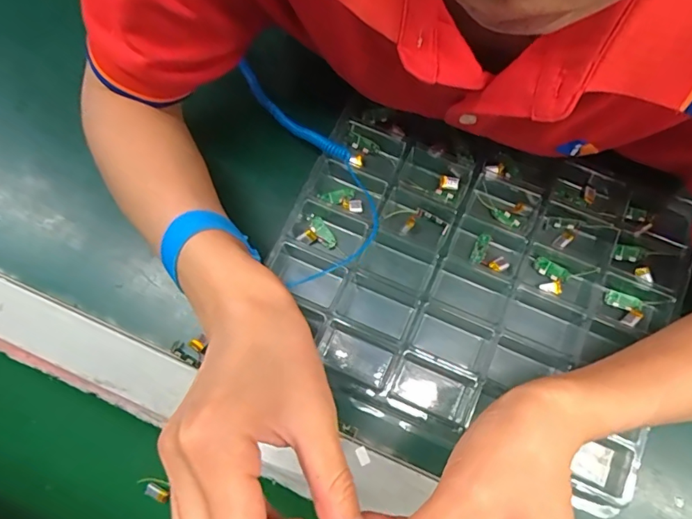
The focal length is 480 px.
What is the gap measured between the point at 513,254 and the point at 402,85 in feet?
0.50

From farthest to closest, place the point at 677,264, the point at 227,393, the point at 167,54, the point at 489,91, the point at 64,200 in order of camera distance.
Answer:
the point at 64,200
the point at 677,264
the point at 167,54
the point at 489,91
the point at 227,393

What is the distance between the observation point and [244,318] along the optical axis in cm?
22.8

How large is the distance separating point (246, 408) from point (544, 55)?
0.21m

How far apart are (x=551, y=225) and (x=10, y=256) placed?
423 millimetres

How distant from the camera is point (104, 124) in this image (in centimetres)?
33.0

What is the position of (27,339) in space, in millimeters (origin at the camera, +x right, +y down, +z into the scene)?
(-231, 59, 373)

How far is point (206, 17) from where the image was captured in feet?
0.95

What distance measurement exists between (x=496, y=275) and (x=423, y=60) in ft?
0.60

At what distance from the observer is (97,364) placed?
14.31 inches

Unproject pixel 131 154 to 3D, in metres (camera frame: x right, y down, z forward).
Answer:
(-0.133, -0.066, 0.317)

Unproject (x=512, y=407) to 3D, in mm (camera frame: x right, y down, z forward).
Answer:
(77, 68, 214)

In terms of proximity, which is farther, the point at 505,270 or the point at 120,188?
the point at 505,270

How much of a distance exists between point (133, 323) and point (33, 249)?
103mm

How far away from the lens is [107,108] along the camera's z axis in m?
0.33

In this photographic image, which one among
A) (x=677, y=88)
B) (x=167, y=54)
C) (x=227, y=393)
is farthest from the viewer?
(x=167, y=54)

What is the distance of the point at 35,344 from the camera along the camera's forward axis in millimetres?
372

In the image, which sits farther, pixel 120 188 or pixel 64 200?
pixel 64 200

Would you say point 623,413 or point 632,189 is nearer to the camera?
point 623,413

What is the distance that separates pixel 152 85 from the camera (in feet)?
1.04

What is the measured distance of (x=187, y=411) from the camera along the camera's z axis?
19.3 cm

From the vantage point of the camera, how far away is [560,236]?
37.1cm

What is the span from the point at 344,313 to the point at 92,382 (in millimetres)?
188
